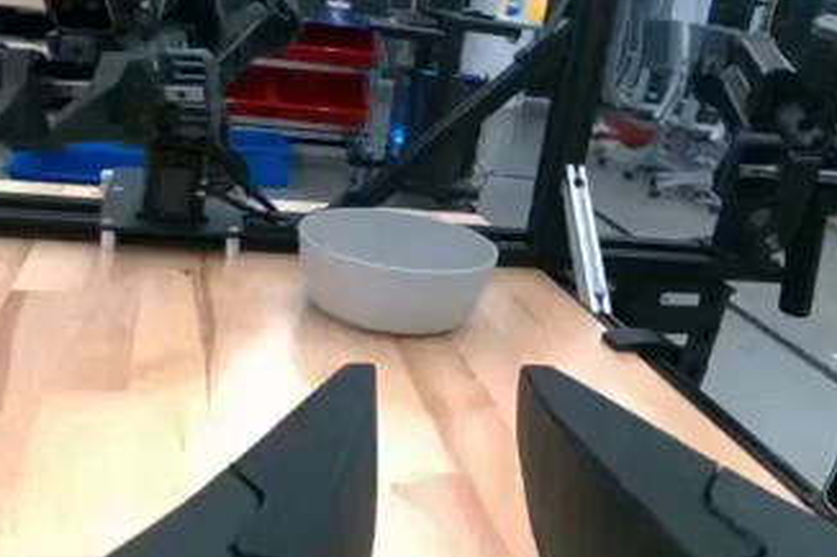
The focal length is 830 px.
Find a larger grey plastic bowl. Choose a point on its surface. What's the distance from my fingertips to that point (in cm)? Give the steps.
Where the fingertips would meet: pixel (454, 411), depth ≈ 11.0 cm
Larger grey plastic bowl: pixel (378, 291), depth ≈ 62.5 cm
Forward = object depth - fingertip depth = 62.5 - 11.0 = 51.5 cm
Right of the fingertips ≈ -0.9 cm
Down from the fingertips ≈ 0.0 cm
Straight-line distance = sqrt(forward^2 + right^2 + down^2) = sqrt(51.5^2 + (-0.9)^2 + 0.0^2) = 51.5 cm
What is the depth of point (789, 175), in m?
0.836
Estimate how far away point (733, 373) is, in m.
2.985
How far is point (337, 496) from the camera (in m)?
0.071
